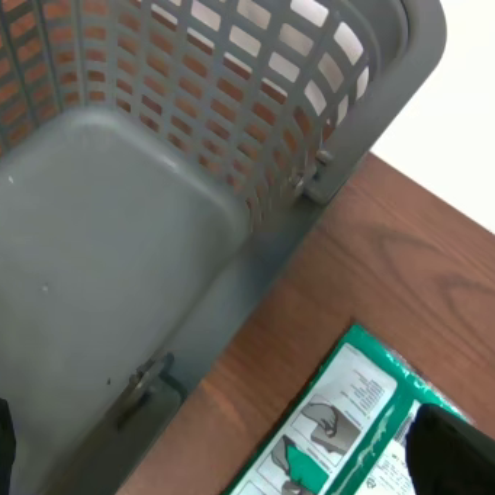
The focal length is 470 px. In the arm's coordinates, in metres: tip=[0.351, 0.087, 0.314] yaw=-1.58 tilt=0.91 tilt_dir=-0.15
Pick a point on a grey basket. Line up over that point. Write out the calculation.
Grey basket: at (109, 218)
Going straight down, the gripper lands at: (139, 471)
Offset right in the image ≈ -0.047 m
Offset up in the image ≈ 0.228 m
Image right, in the arm's axes = (cos(yaw), sin(yaw)) = (cos(-1.58), sin(-1.58)) = (-0.009, -1.000)
Image up, in the arm's axes = (-sin(yaw), cos(yaw)) = (1.000, -0.009)
Move = offset right * image right + offset up * image up = -0.047 * (-0.009, -1.000) + 0.228 * (1.000, -0.009) = (0.228, 0.045) m
New position = tip + move = (0.351, 0.087) + (0.228, 0.045) = (0.579, 0.132) m
Length of the move = sqrt(0.228^2 + 0.045^2) = 0.232 m
Lined up before the move (within 0.02 m)? 0.232 >= 0.02, so no
